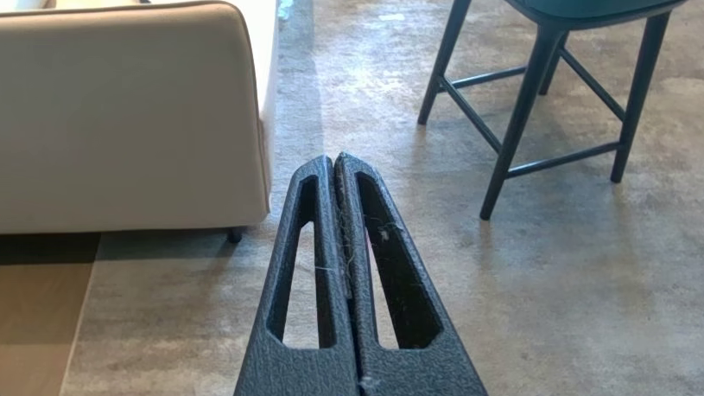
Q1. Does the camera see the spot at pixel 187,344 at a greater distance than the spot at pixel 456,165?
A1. No

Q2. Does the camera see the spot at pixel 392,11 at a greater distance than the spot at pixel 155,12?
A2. Yes

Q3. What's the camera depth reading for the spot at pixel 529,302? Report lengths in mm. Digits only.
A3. 1277

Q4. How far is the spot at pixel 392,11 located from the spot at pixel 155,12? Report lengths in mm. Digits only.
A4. 1313

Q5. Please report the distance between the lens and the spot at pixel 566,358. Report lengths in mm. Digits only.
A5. 1200

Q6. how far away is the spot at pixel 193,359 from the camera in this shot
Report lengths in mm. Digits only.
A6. 1143

